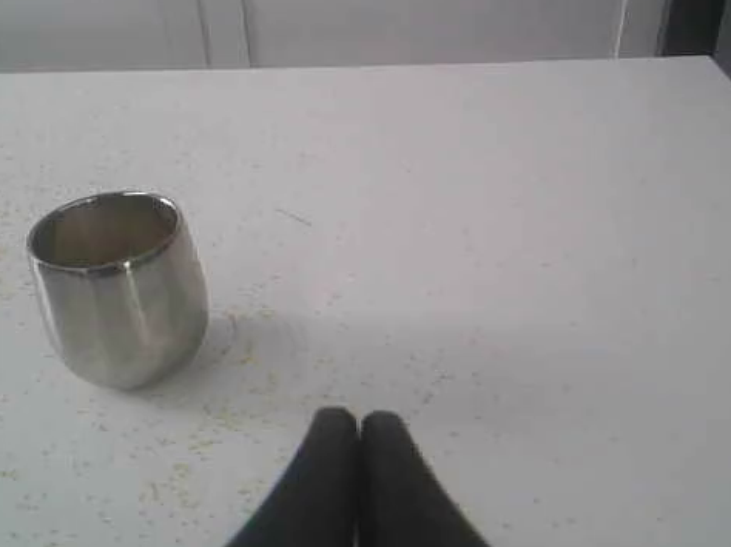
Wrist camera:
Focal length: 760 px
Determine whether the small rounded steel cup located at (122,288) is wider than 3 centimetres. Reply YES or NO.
YES.
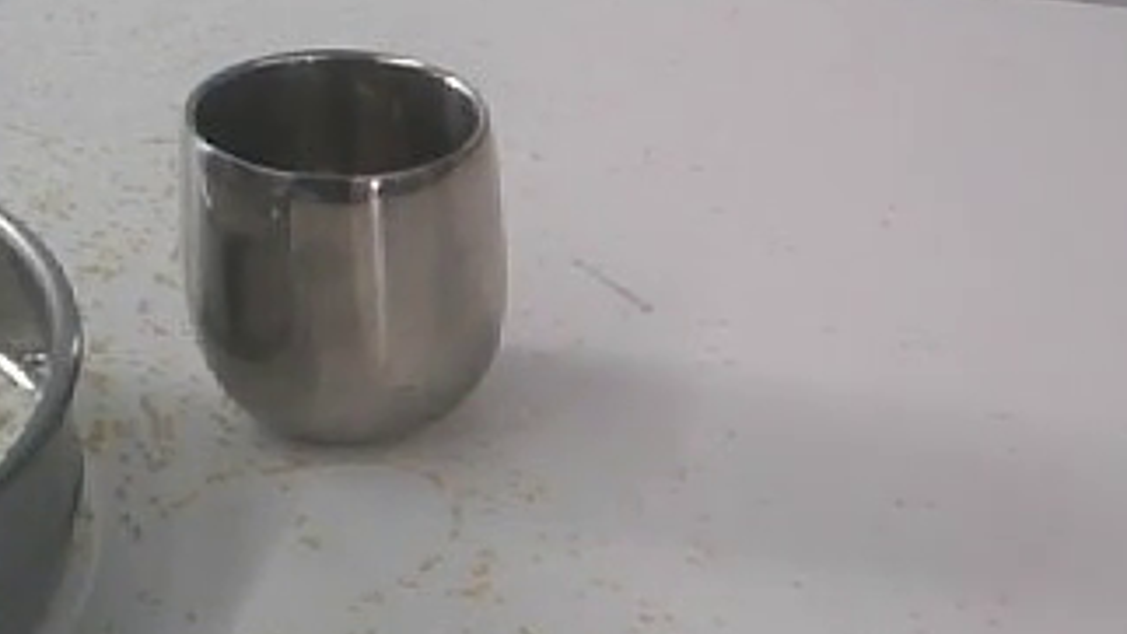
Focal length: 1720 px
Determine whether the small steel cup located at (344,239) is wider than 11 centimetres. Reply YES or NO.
NO.
